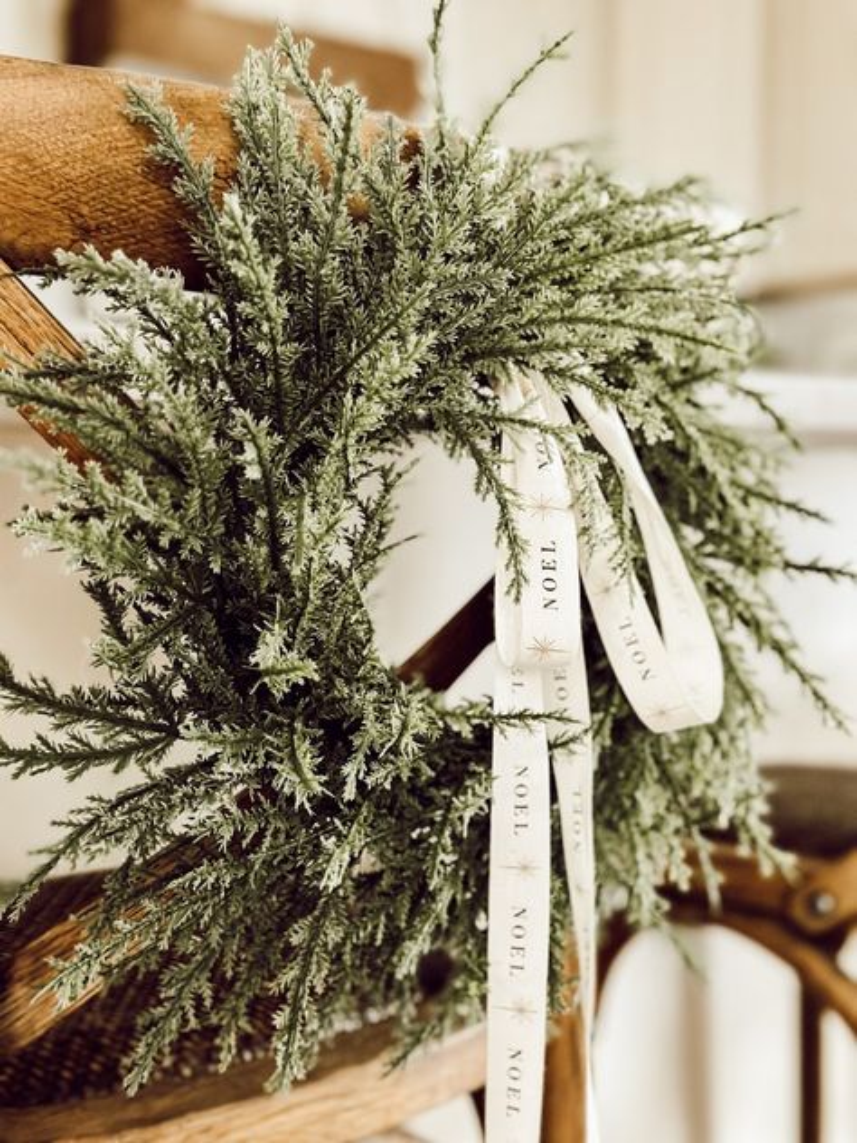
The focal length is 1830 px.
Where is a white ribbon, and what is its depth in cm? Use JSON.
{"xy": [557, 686], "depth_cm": 71.4}
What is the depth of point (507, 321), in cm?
66.3
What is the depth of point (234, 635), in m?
0.669
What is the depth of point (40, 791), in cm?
80.1
